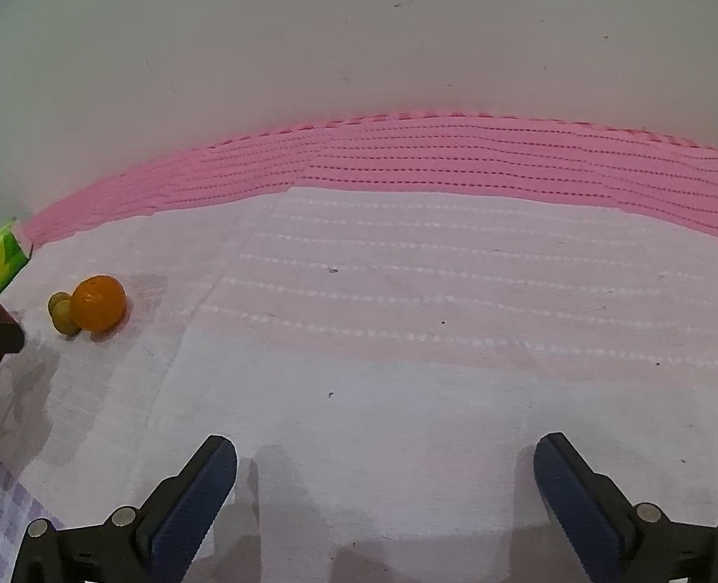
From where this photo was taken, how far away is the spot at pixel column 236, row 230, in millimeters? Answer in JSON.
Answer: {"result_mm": 234}
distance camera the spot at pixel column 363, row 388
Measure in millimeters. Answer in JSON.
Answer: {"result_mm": 134}
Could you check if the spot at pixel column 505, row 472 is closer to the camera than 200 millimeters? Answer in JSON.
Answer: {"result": true}
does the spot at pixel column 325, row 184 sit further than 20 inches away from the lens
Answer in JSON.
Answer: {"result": false}
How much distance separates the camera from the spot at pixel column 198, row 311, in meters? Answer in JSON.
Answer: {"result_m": 0.181}
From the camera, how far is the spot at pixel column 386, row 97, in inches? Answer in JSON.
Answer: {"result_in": 13.0}
